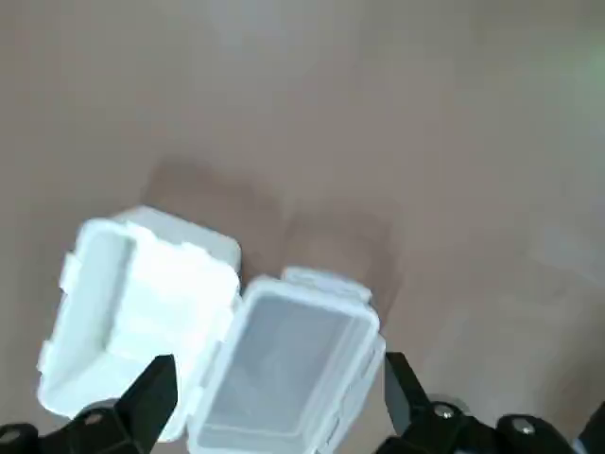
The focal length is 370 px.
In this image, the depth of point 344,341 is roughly 484 mm.
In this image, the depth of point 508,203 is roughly 443 mm.
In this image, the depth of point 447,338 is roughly 489 mm.
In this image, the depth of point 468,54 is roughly 395 mm.
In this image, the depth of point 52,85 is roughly 386 mm.
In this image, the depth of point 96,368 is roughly 430 mm.
